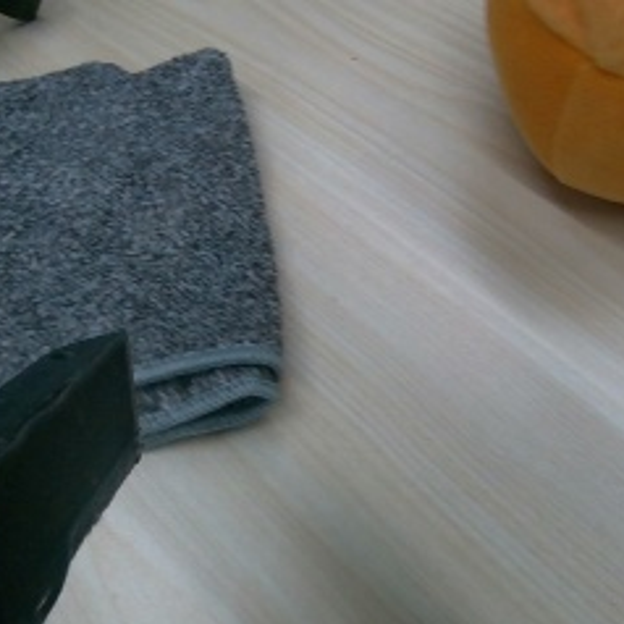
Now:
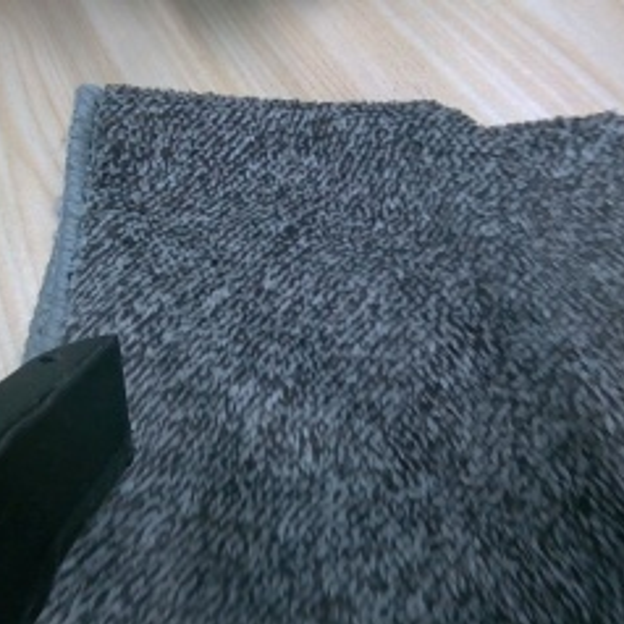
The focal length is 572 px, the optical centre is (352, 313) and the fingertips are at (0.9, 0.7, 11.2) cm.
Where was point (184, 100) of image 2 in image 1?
out of view
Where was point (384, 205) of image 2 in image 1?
[77, 128]
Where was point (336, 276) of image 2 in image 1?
[52, 172]
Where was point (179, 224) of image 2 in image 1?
out of view
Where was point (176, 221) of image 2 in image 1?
out of view
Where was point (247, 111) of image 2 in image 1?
out of view
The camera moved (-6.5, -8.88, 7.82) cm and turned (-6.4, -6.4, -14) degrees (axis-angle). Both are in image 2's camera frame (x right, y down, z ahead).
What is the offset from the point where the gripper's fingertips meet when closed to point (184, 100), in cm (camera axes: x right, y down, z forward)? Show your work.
Same point in image 1: out of view, so can't triangulate
Depth: about 15.0 cm
Right of the camera = (x - centre x) * depth / focal length = (184 - 352) * 15.0 / 572 = -4.4 cm
Down from the camera = (y - centre y) * depth / focal length = (100 - 313) * 15.0 / 572 = -5.6 cm
From the fingertips = (right, down, depth) - fingertips = (-4.4, -5.6, 15.0) - (0.9, 0.7, 11.2) = (-5.3, -6.3, 3.8) cm
Between the fingers? no
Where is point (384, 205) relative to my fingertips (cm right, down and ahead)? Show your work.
Same point in image 1: (77, 128)
Lens distortion: small
Corrected for the turn = (77, 128) rotated by (6.4, 6.4, 14) degrees = (200, 10)
Parallax in y = 10 - 205 = -195 px
Pixels from centre = 10 - 313 = -303 px
Depth = (focal length * move down - pixels from centre * move ahead) / parallax = (572 * (-8.88) - (-303) * 7.82) / (-195) = (-5079.36 - (-2369.46)) / (-195) = -2709.9 / (-195) = 13.9 cm
Right of the camera = (x - centre x) * depth / focal length = (384 - 352) * 13.9 / 572 = 0.8 cm
Down from the camera = (y - centre y) * depth / focal length = (205 - 313) * 13.9 / 572 = -2.6 cm
From the fingertips = (right, down, depth) - fingertips = (0.8, -2.6, 13.9) - (0.9, 0.7, 11.2) = (-0.1, -3.3, 2.7) cm
Between the fingers? no
